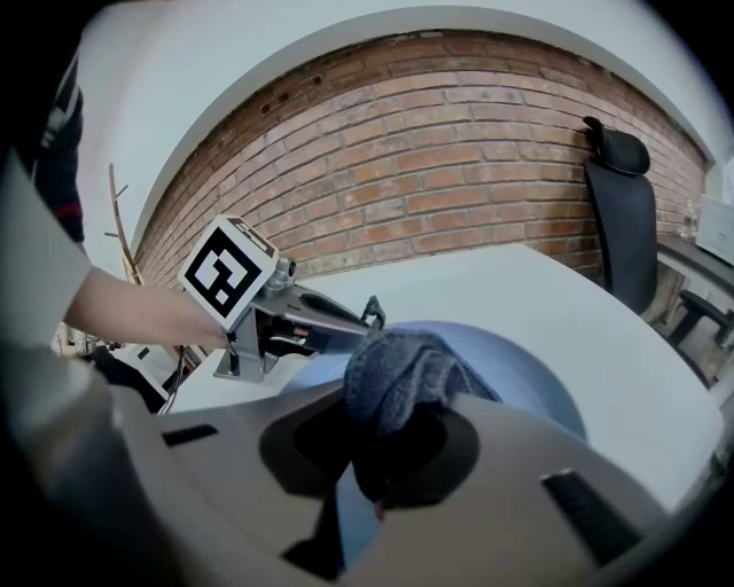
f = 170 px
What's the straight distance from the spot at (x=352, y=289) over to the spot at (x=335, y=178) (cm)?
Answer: The straight-line distance between the spot at (x=352, y=289) and the spot at (x=335, y=178) is 32.8 centimetres.
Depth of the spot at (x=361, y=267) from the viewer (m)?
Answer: The spot at (x=361, y=267) lies at roughly 0.559 metres from the camera.
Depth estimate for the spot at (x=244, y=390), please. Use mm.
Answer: The spot at (x=244, y=390) has a depth from the camera of 210 millimetres.
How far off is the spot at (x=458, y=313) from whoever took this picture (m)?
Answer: The estimated depth of the spot at (x=458, y=313) from the camera is 0.260 metres.
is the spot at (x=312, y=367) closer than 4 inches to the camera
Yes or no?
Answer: No
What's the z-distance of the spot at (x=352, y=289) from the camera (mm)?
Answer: The spot at (x=352, y=289) sits 441 millimetres from the camera.
